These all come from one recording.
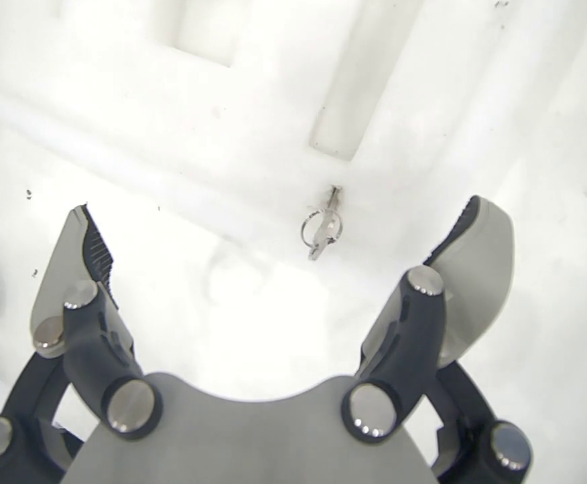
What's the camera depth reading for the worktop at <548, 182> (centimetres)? 16 centimeters
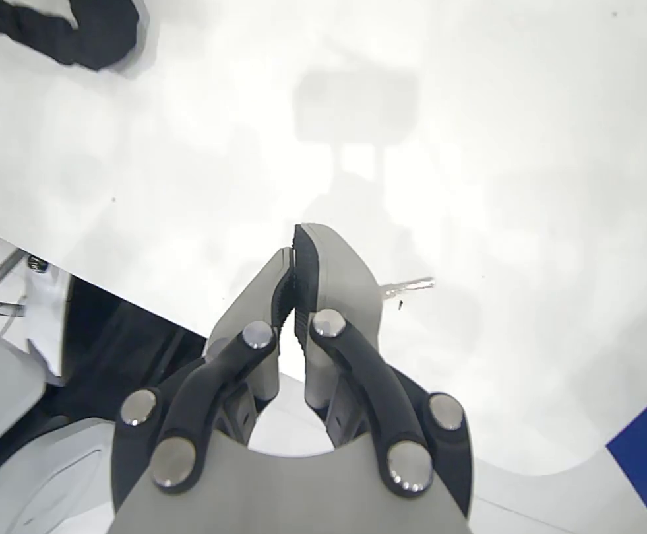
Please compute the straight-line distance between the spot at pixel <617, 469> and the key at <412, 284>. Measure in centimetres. 147 centimeters
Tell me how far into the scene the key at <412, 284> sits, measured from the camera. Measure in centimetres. 22 centimeters
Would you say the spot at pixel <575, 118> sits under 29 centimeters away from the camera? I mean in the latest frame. Yes
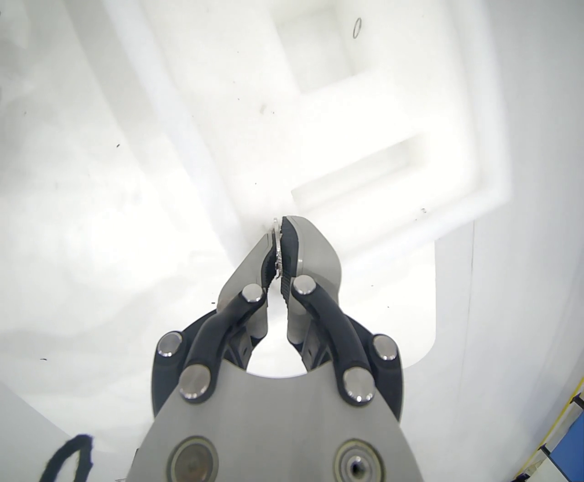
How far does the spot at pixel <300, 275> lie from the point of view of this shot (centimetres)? 8 centimeters
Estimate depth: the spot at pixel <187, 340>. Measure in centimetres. 7 centimeters
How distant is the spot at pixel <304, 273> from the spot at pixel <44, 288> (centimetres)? 28 centimeters
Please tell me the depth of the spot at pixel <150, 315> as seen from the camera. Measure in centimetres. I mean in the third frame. 23 centimeters
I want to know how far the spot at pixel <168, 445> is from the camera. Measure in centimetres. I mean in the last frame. 5 centimeters
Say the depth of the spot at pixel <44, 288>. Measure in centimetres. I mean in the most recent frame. 21 centimeters
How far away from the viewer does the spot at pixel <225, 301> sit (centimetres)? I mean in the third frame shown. 8 centimeters
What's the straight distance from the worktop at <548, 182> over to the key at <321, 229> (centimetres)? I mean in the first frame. 11 centimeters
